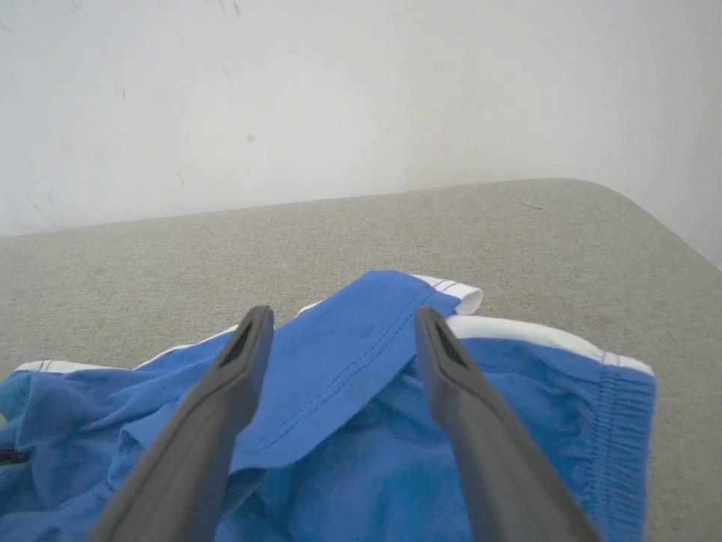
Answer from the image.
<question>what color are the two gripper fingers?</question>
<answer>the gripper fingers are dark grey.</answer>
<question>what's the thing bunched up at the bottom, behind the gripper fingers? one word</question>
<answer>clothing</answer>
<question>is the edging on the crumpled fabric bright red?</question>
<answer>no, it's white</answer>
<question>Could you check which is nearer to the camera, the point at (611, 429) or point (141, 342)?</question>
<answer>the point at (611, 429)</answer>
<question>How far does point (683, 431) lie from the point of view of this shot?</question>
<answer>around 191 millimetres</answer>
